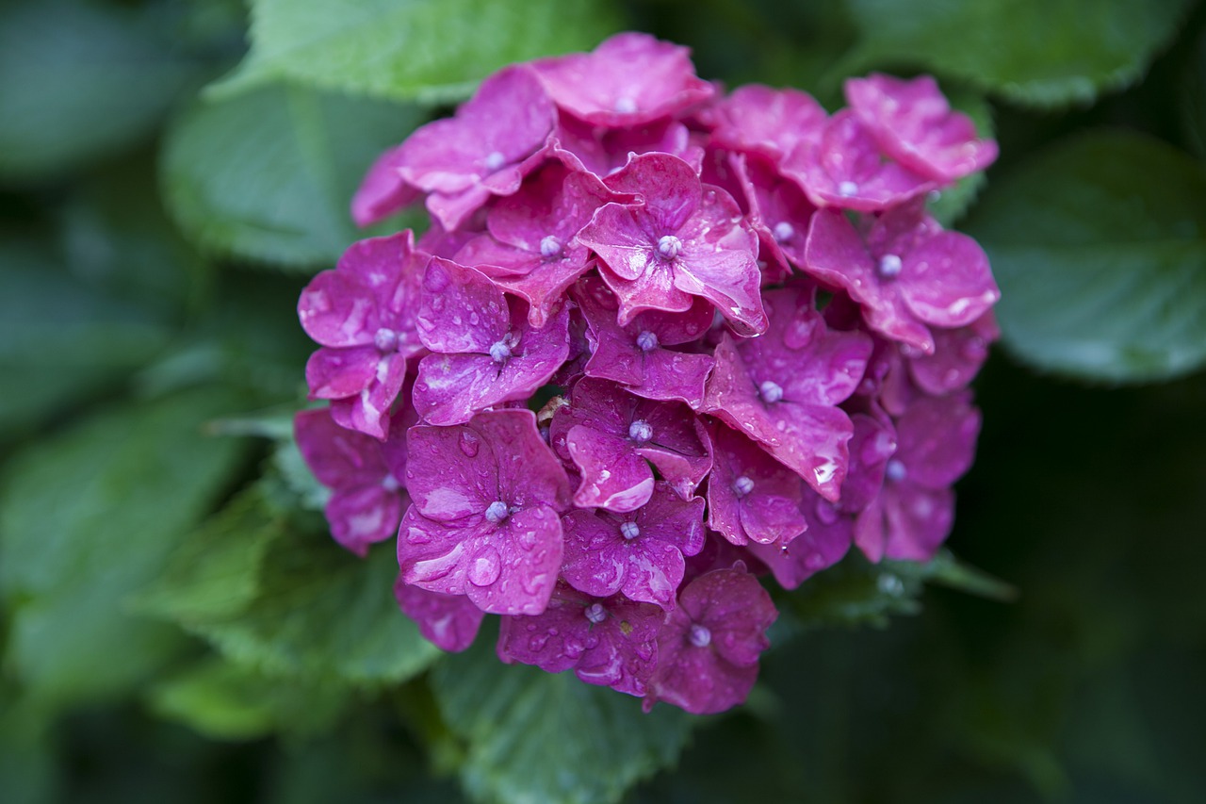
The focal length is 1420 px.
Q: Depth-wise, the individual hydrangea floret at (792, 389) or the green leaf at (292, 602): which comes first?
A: The individual hydrangea floret
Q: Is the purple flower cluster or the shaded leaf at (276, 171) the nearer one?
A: The purple flower cluster
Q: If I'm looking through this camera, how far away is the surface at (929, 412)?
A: 266 millimetres
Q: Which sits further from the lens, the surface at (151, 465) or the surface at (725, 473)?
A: The surface at (151, 465)
